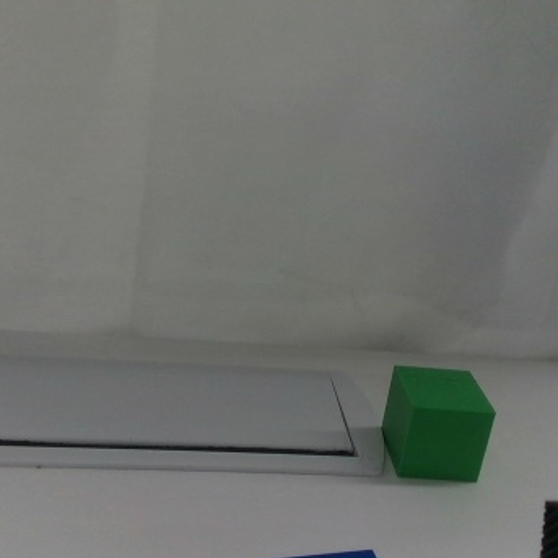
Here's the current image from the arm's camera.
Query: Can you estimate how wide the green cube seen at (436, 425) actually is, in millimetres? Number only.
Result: 64
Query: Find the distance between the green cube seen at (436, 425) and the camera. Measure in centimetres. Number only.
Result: 42.5
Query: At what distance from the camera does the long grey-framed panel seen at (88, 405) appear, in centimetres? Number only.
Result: 46.4
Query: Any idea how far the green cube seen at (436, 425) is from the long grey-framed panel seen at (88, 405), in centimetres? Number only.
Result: 21.4
